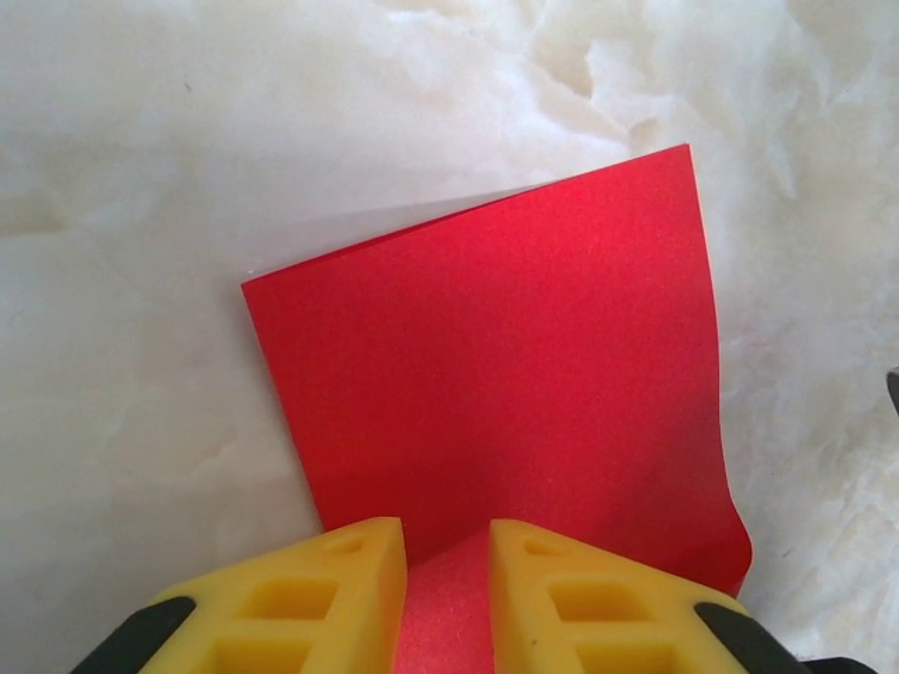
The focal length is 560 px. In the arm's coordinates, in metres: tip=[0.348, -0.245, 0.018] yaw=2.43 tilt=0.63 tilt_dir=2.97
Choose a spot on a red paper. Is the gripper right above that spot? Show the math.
Red paper: pixel (503, 358)
Where the gripper would land: (432, 533)
Offset right in the picture ≈ 0.014 m
Offset up in the picture ≈ 0.029 m
Picture right, in the arm's axes = (cos(yaw), sin(yaw)) = (cos(2.43), sin(2.43)) = (-0.757, 0.653)
Picture up, in the arm's axes = (-sin(yaw), cos(yaw)) = (-0.653, -0.757)
Move = offset right × picture right + offset up × picture up = 0.014 × (-0.757, 0.653) + 0.029 × (-0.653, -0.757) = (-0.030, -0.013) m
New position = tip + move = (0.348, -0.245) + (-0.030, -0.013) = (0.318, -0.258) m
Distance to move = √((-0.030)² + (-0.013)²) = 0.033 m
Lined up (within 0.02 m)? 0.033 ≥ 0.02, so no
